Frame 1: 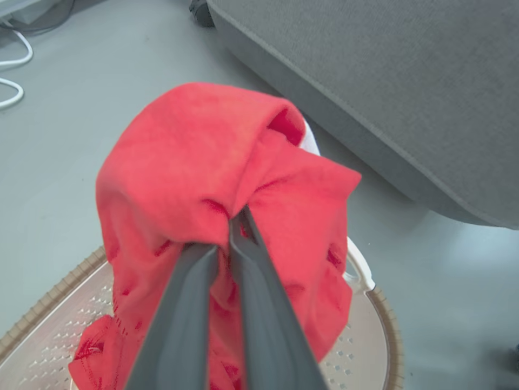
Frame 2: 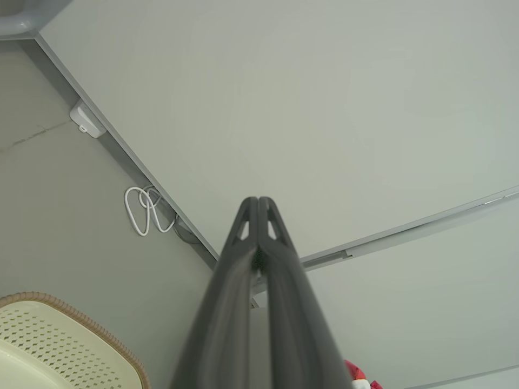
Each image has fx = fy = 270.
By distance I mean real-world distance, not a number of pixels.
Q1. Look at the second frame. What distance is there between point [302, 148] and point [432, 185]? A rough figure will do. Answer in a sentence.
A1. It comes to 41 centimeters.

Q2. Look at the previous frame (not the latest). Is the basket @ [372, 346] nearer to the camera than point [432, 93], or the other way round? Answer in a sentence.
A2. It's the basket @ [372, 346].

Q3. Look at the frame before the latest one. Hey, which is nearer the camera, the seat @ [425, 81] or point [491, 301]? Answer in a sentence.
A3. The seat @ [425, 81] is the nearer one.

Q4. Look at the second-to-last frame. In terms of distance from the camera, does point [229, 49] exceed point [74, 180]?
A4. yes

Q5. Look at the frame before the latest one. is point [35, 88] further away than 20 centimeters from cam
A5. yes

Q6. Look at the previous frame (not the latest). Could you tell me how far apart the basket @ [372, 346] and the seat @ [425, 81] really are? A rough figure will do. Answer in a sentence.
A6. My estimate is 25 centimeters.

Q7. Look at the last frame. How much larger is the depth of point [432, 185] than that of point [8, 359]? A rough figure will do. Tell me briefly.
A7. 36 centimeters farther.

